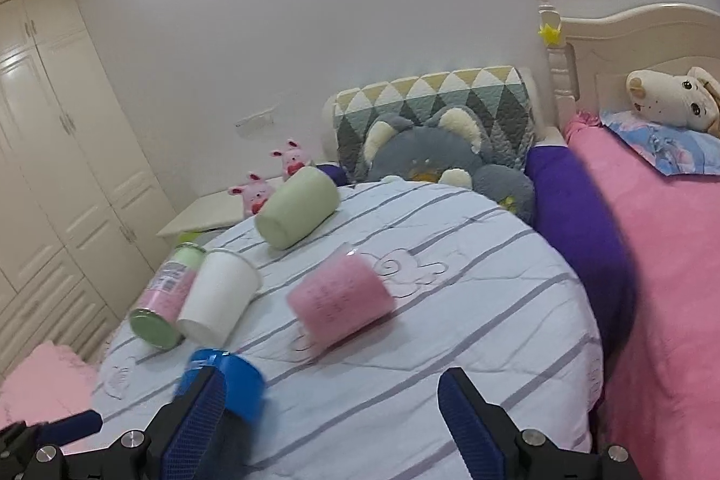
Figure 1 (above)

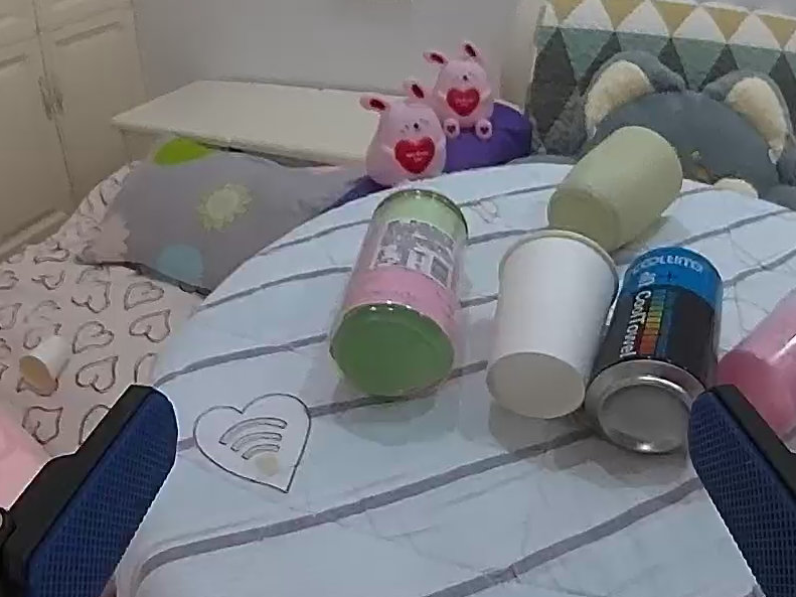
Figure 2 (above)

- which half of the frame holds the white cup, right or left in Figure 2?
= right
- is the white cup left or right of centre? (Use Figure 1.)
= left
